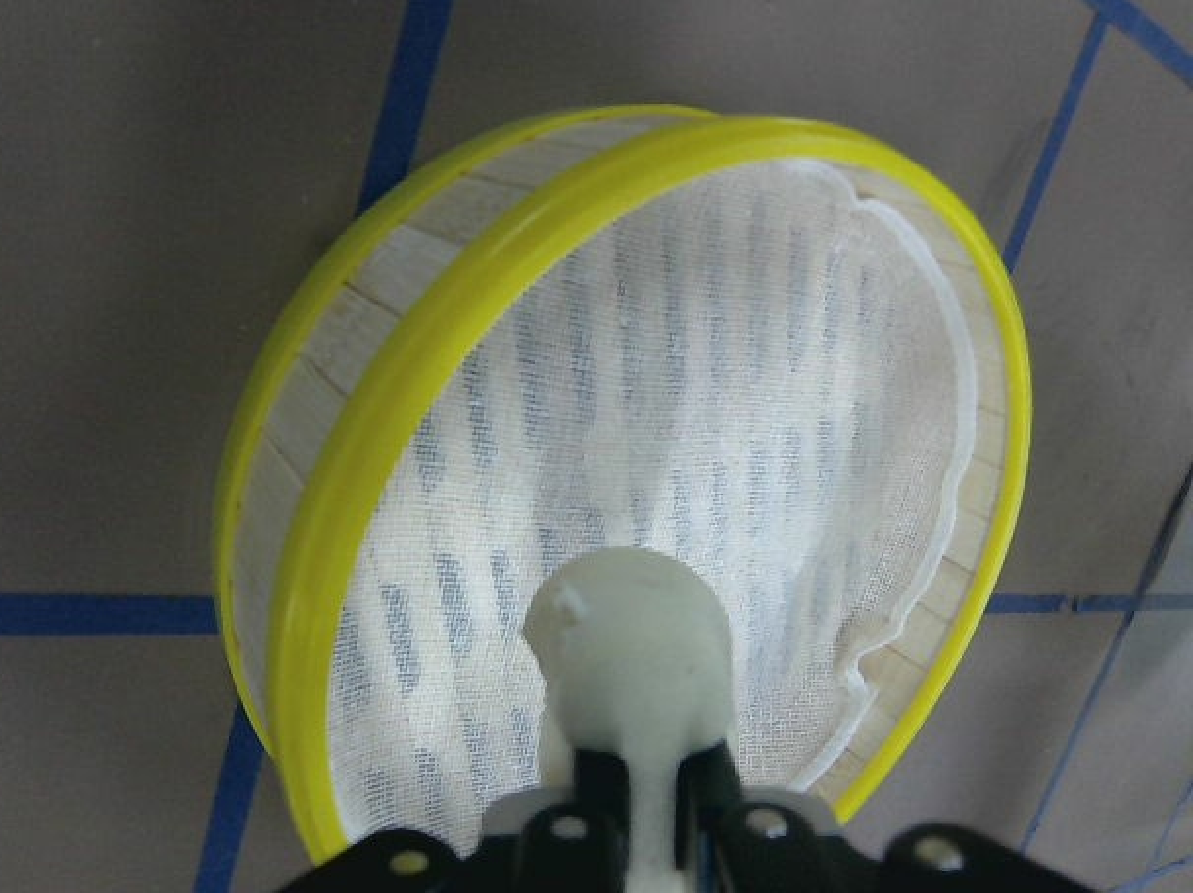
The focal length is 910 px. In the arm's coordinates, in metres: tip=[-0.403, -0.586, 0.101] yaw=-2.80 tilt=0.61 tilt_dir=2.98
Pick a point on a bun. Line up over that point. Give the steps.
Bun: at (639, 649)
Where the gripper would land: (473, 579)
Offset right in the image ~ -0.003 m
Offset up in the image ~ 0.024 m, after correcting for the viewing angle (in raw pixels, the point is below the landing spot)
Image right, in the arm's axes = (cos(yaw), sin(yaw)) = (cos(-2.80), sin(-2.80)) = (-0.942, -0.335)
Image up, in the arm's axes = (-sin(yaw), cos(yaw)) = (0.335, -0.942)
Move = offset right * image right + offset up * image up = -0.003 * (-0.942, -0.335) + 0.024 * (0.335, -0.942) = (0.011, -0.022) m
New position = tip + move = (-0.403, -0.586) + (0.011, -0.022) = (-0.392, -0.608) m
Length of the move = sqrt(0.011**2 + (-0.022)**2) = 0.025 m
Lined up already (within 0.02 m)? 0.025 >= 0.02, so no
